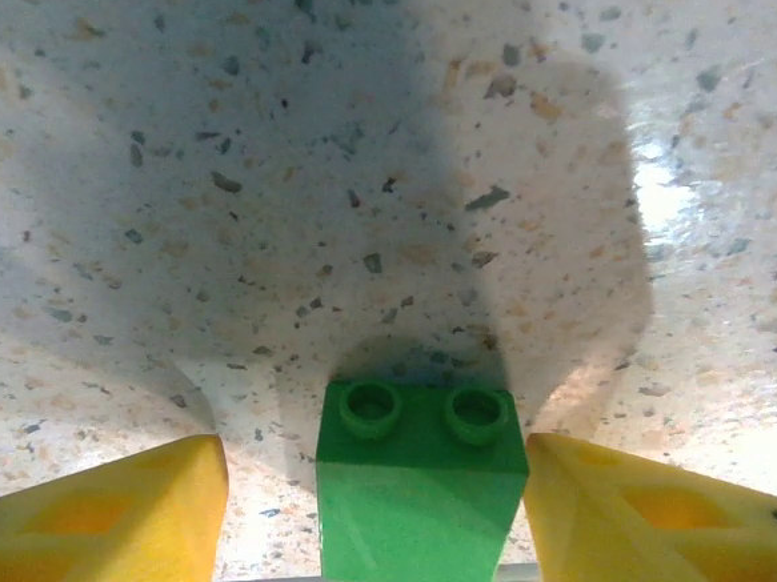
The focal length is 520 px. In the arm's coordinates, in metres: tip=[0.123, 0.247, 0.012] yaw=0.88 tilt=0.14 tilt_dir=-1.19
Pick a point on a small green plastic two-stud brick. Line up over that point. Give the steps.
Small green plastic two-stud brick: pixel (419, 489)
Where the gripper would land: (374, 461)
Error right in the image ≈ 0.007 m
Error up in the image ≈ 0.009 m (as if seen from straight overhead; perspective puts the point's pixel below the landing spot)
Image right, in the arm's axes = (cos(yaw), sin(yaw)) = (cos(0.88), sin(0.88)) = (0.637, 0.771)
Image up, in the arm's axes = (-sin(yaw), cos(yaw)) = (-0.771, 0.637)
Move = error right × image right + error up × image up = 0.007 × (0.637, 0.771) + 0.009 × (-0.771, 0.637) = (-0.002, 0.011) m
Target = tip + move = (0.123, 0.247) + (-0.002, 0.011) = (0.121, 0.258) m
Length of the move = √((-0.002)² + 0.011²) = 0.011 m
Lined up to begin with (within 0.02 m)? 0.011 < 0.02, so yes
